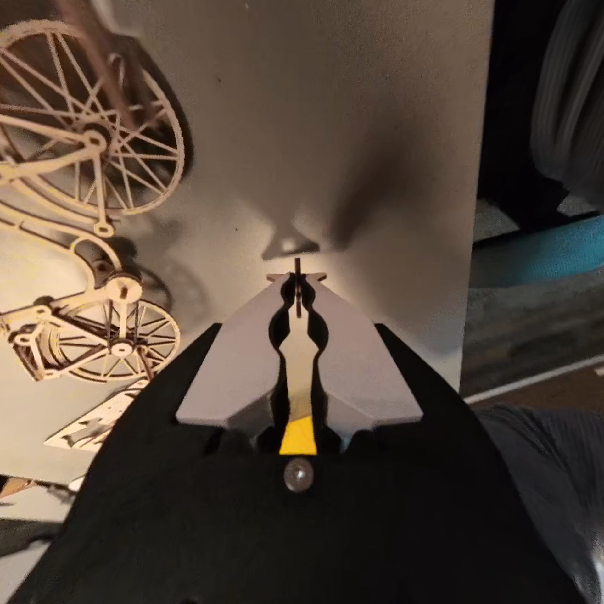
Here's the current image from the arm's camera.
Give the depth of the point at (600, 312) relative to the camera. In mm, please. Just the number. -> 1611
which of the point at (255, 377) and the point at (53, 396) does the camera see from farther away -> point at (53, 396)
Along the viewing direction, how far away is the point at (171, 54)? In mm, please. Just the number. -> 104
